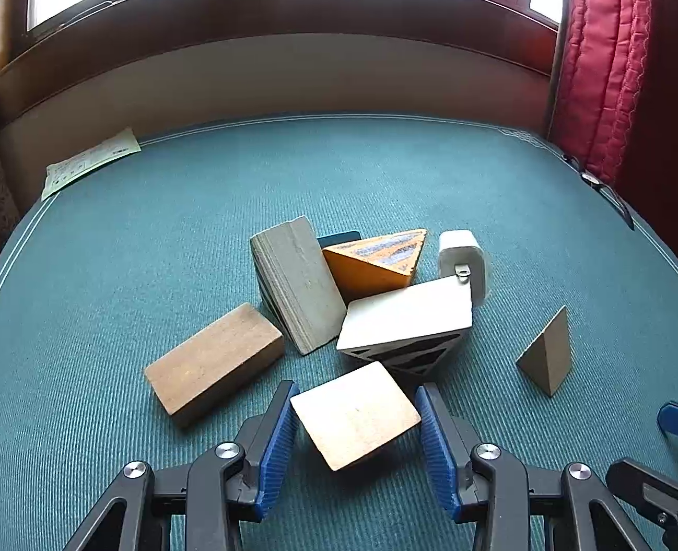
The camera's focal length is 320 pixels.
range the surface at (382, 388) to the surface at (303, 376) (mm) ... 41
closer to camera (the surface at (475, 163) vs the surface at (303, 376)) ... surface at (303, 376)
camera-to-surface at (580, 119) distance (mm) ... 373
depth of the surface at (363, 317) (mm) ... 141
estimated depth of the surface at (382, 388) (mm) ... 108
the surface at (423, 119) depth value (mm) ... 420
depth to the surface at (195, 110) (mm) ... 400
